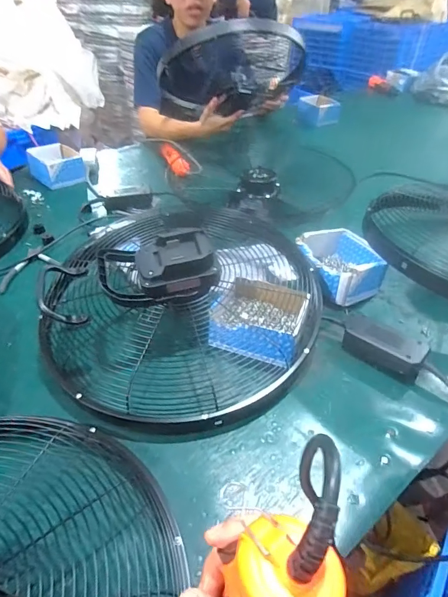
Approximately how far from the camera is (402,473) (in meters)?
0.440

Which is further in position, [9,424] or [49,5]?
[49,5]

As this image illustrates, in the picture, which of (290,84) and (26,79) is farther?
(26,79)

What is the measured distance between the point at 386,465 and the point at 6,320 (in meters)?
0.619

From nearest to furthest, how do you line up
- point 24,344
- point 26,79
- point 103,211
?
point 24,344
point 103,211
point 26,79

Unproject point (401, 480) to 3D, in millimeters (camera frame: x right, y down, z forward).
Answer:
(203, 208, 433)

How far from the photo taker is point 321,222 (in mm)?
934

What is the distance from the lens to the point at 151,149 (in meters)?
1.281

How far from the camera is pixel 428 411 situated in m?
0.506

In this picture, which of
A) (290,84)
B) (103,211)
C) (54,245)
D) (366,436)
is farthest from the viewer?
(290,84)

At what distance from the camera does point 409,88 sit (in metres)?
1.830

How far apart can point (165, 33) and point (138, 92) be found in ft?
0.707

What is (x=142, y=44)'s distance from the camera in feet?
4.345

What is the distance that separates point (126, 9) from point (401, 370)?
267.5 cm

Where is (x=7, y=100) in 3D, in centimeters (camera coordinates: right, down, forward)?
(-101.7, -93.4, 182.2)

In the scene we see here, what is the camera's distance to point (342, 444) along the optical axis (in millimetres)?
476

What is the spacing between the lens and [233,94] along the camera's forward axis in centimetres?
118.4

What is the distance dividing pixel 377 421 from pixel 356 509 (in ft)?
0.394

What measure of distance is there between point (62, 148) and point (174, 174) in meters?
0.325

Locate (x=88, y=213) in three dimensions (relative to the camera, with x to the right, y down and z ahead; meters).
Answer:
(-0.338, -0.211, 0.961)

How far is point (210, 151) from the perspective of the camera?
1249 mm

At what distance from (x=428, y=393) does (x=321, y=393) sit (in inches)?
5.99
